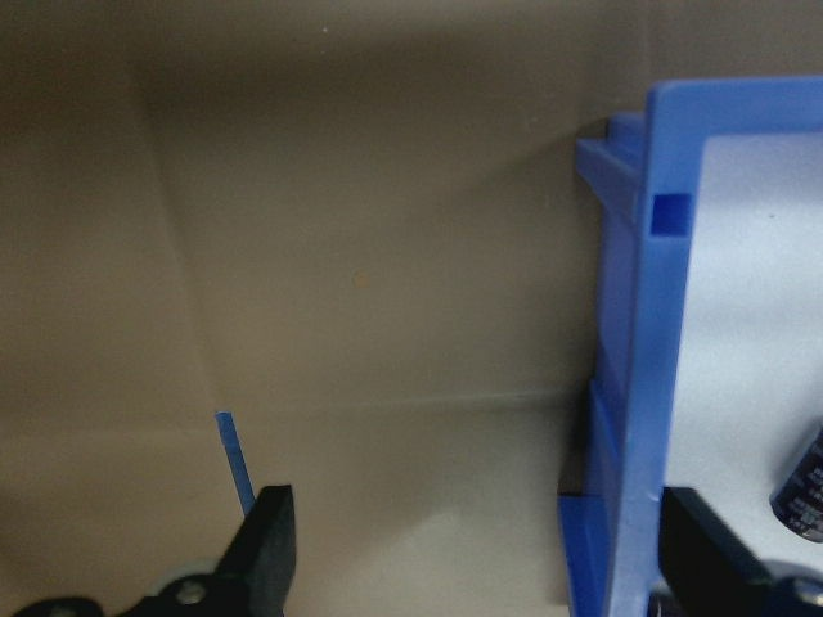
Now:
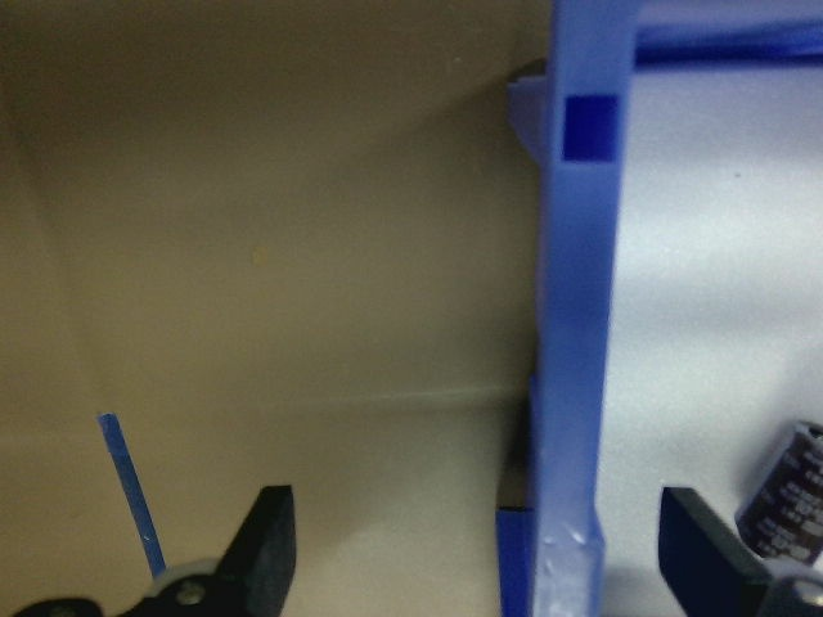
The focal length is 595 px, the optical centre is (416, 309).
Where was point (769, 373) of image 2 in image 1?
[799, 379]
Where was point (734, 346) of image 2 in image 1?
[769, 356]
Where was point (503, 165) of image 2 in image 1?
[570, 203]
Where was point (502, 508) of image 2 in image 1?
[562, 494]
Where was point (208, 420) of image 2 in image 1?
[310, 417]
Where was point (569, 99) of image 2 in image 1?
[656, 196]
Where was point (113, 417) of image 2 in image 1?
[229, 415]
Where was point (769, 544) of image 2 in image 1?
[799, 520]
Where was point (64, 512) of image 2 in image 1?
[182, 495]
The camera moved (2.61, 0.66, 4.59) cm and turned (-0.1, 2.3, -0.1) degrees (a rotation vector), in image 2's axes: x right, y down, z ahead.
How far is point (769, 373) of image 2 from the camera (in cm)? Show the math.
Same point in image 1: (799, 379)
Lens distortion: small
Corrected for the turn = (799, 379) rotated by (0.1, -2.3, 0.1) degrees = (766, 377)
Shift in y = 377 − 373 = 4 px, too small to triangulate
Depth by eye ≈ 22.1 cm
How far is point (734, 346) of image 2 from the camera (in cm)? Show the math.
Same point in image 1: (769, 356)
Lens distortion: small
Corrected for the turn = (769, 356) rotated by (0.1, -2.3, 0.1) degrees = (737, 354)
Shift in y = 354 − 346 = 8 px, too small to triangulate
Depth by eye ≈ 21.9 cm
